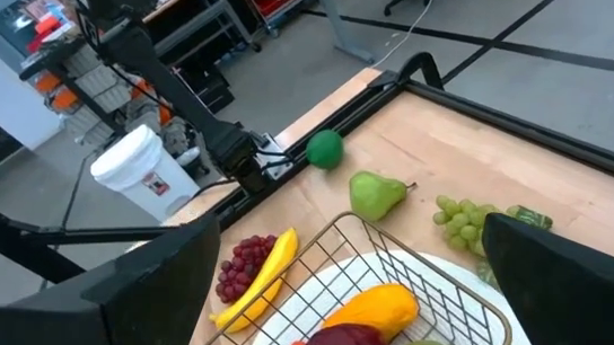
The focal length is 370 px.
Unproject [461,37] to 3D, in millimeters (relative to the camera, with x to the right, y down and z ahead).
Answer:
(1022, -895, 2372)

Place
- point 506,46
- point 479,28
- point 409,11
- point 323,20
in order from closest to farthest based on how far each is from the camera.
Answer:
point 506,46
point 479,28
point 409,11
point 323,20

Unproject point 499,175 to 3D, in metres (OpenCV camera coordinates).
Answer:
(0.267, 0.004, 0.500)

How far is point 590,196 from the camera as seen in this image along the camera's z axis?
41.4 cm

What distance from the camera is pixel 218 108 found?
3.59 metres

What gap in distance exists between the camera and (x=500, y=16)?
2299 millimetres

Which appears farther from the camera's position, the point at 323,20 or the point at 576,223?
the point at 323,20

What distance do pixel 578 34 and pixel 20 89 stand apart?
19.661 feet

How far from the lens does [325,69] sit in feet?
9.88

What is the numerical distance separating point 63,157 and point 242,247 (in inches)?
206.86

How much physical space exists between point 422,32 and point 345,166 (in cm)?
237.1

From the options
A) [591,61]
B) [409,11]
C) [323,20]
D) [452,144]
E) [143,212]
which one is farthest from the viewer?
[323,20]

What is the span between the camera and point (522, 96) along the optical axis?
1730 millimetres

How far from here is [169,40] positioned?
12.628 feet

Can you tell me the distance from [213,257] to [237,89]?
3782mm

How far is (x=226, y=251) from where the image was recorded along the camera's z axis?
691 millimetres

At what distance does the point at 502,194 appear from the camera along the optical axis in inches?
18.75

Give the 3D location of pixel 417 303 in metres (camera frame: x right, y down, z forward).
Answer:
(0.123, 0.147, 0.407)

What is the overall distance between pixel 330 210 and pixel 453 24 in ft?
7.95

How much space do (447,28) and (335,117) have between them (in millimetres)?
2176

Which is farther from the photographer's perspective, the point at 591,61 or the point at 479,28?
the point at 479,28

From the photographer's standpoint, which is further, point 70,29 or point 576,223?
point 70,29

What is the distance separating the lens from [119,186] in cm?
225.6
